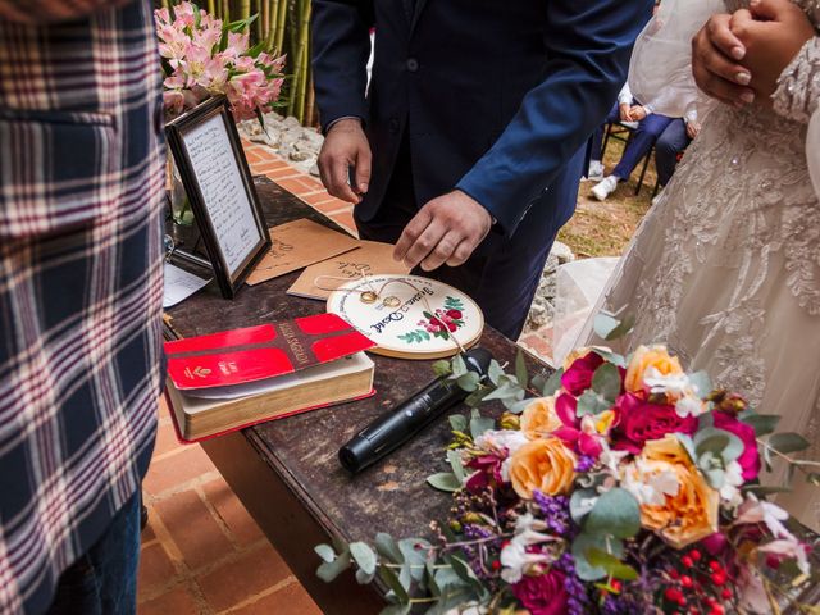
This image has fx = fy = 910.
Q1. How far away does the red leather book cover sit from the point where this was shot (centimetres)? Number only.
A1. 90.4

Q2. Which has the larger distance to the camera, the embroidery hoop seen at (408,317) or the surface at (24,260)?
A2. embroidery hoop seen at (408,317)

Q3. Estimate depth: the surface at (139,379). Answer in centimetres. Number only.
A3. 69.2

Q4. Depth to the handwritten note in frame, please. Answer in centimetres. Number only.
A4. 105.5

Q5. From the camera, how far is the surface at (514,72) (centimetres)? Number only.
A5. 113.9

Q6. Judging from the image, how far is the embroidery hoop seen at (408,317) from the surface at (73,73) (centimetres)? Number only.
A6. 52.0

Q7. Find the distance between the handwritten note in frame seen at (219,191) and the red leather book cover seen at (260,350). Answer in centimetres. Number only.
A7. 24.3

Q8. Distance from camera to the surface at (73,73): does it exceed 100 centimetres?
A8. No

